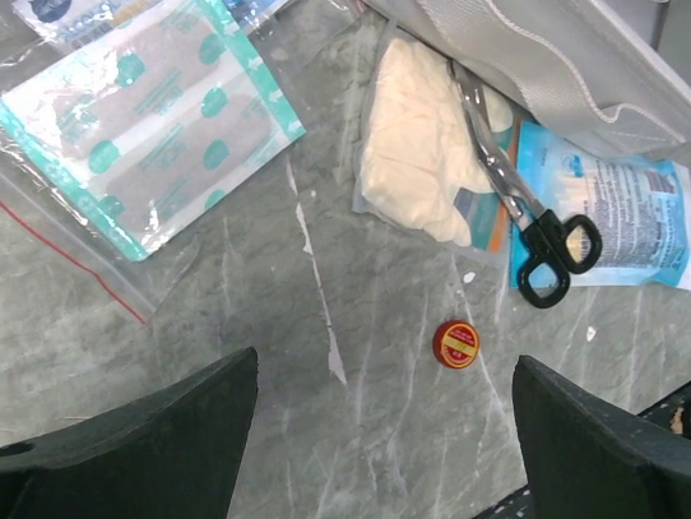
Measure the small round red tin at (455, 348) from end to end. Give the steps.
True span: about 2.6 cm
Opposite edges: (455, 319), (455, 369)
Span in the image = 369 - 319 = 50 px
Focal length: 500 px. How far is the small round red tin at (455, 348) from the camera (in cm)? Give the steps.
Distance = focal length * true span / span in the image = 500 * 2.6 / 50 = 26.0 cm
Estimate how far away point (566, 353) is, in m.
0.32
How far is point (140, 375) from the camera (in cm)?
19.6
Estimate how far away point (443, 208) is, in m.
0.26
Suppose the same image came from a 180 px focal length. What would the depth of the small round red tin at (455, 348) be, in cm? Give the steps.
Distance = focal length * true span / span in the image = 180 * 2.6 / 50 = 9.4 cm
